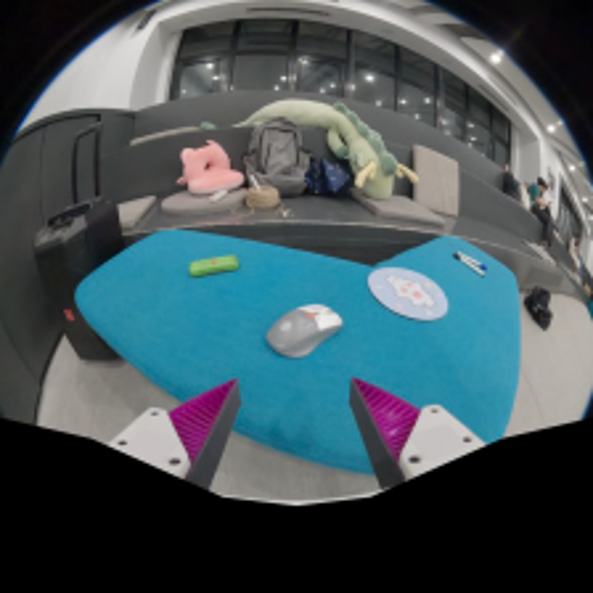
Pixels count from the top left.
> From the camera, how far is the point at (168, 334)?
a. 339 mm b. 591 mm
a.
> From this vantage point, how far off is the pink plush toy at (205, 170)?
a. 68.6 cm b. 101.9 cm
b.
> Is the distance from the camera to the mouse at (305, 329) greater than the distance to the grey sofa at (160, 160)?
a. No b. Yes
a.
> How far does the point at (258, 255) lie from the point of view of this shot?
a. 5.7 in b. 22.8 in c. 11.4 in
b.
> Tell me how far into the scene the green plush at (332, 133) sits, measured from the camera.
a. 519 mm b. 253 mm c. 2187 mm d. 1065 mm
d.
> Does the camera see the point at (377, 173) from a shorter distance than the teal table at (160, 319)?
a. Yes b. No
b.
